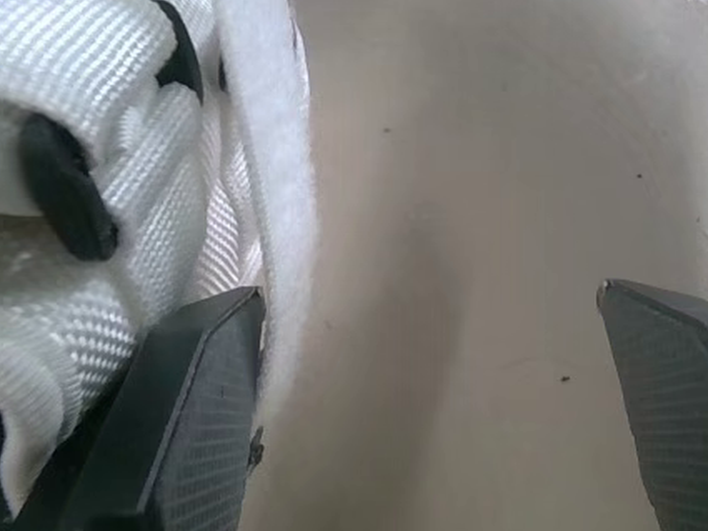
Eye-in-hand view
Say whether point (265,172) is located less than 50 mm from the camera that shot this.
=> no
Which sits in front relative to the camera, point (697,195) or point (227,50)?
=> point (227,50)
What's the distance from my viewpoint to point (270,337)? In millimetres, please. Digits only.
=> 102
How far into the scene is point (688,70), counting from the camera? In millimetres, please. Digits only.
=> 200
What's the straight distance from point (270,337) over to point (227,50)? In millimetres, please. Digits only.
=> 48
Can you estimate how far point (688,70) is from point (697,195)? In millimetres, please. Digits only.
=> 57
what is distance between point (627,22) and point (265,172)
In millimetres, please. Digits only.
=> 180
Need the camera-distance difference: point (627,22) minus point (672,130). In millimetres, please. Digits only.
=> 30
